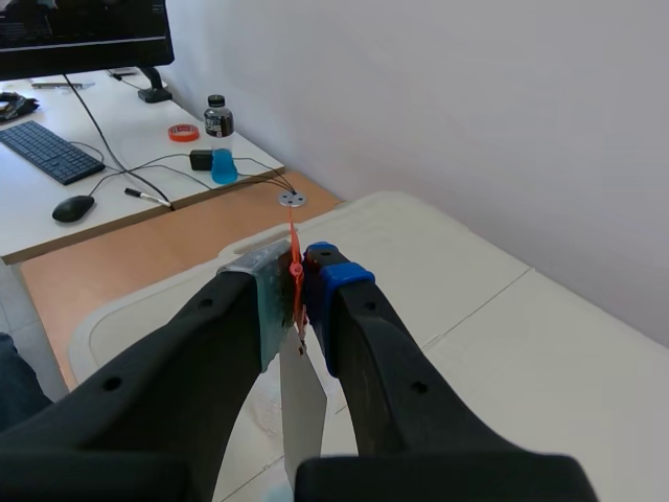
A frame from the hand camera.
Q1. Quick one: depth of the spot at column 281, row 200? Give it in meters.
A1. roughly 1.080 m

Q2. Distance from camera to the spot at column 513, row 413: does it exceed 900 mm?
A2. no

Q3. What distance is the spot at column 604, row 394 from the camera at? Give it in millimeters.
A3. roughly 426 mm

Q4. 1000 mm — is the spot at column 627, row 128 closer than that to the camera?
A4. yes

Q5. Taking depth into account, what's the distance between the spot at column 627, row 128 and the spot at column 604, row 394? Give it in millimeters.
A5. roughly 347 mm

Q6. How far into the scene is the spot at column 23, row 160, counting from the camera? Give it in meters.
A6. roughly 1.122 m

